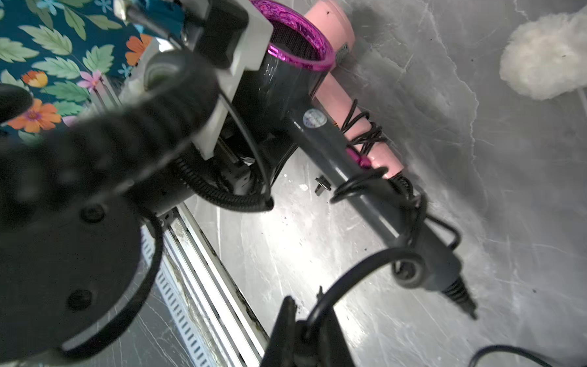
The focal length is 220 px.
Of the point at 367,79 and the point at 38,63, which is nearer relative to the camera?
the point at 367,79

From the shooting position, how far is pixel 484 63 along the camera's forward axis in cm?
26.1

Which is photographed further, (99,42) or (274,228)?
(99,42)

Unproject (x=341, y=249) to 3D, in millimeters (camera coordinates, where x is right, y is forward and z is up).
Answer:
(69, 309, -86)

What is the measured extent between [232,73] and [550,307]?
0.36 meters

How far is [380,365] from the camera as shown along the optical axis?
278 mm

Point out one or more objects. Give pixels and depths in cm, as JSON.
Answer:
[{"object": "two-toned plastic hair dryer", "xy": [318, 140], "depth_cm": 16.1}]

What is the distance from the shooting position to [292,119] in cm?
16.4

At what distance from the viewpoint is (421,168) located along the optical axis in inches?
10.97

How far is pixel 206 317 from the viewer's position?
385 mm

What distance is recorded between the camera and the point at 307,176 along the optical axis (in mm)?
339

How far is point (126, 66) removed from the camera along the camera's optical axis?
0.59m

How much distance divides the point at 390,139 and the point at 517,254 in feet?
0.60

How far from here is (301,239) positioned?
333mm

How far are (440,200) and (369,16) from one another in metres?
0.27

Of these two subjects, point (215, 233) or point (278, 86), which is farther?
point (215, 233)

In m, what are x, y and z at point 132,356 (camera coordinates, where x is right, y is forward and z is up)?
(-0.316, 0.445, -0.317)

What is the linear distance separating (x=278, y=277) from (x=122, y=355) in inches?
15.37
